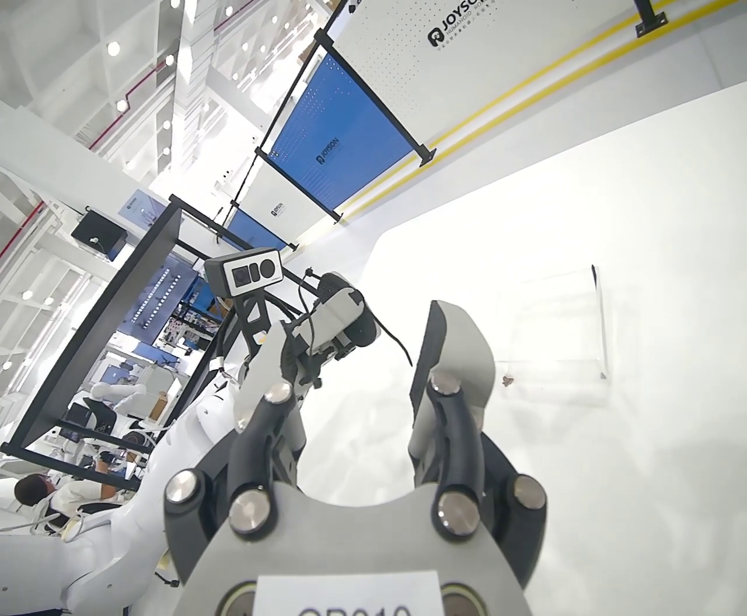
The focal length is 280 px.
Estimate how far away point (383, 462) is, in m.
0.37
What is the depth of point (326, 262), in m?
3.34
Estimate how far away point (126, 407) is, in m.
1.49
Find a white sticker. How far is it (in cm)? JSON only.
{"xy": [413, 593], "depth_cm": 4.5}
